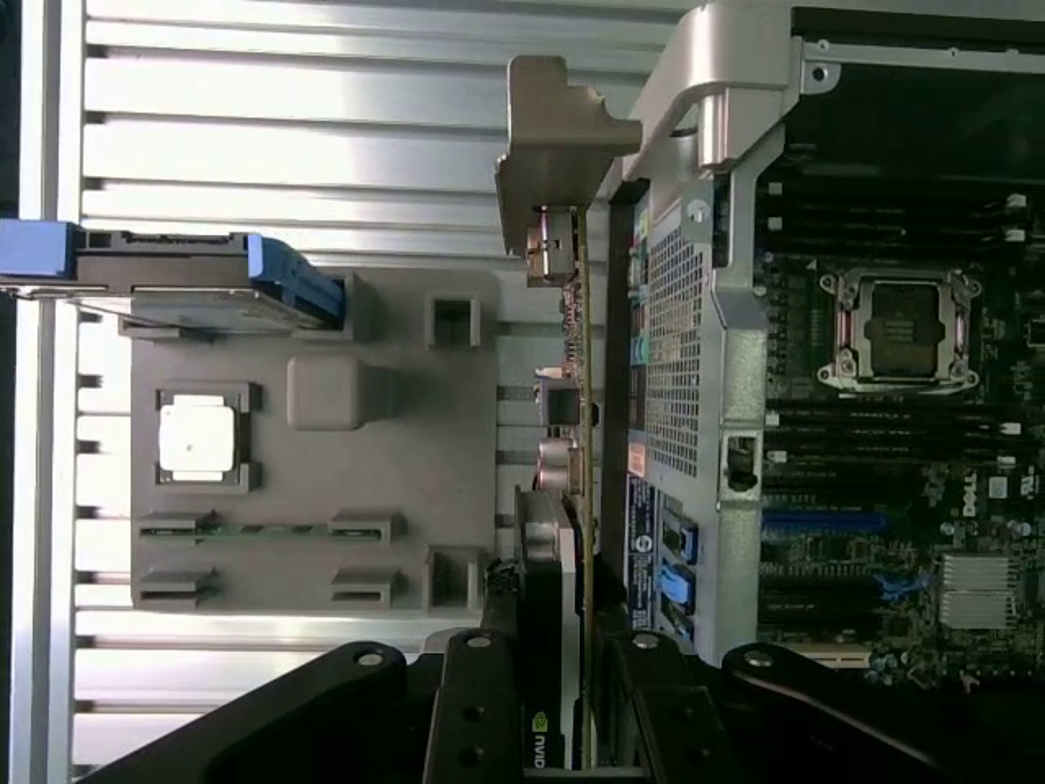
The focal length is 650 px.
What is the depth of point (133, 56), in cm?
39.0
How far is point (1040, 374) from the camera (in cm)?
39.3
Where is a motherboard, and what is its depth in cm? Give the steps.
Position in the image: (902, 572)
Endpoints: (900, 180), (900, 683)
Size in pixels = 683 - 180 = 503 px
Real size ~ 30.6 cm
Distance = focal length * real size / size in pixels = 650 * 30.6 / 503 = 39.5 cm
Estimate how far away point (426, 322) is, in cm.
35.1
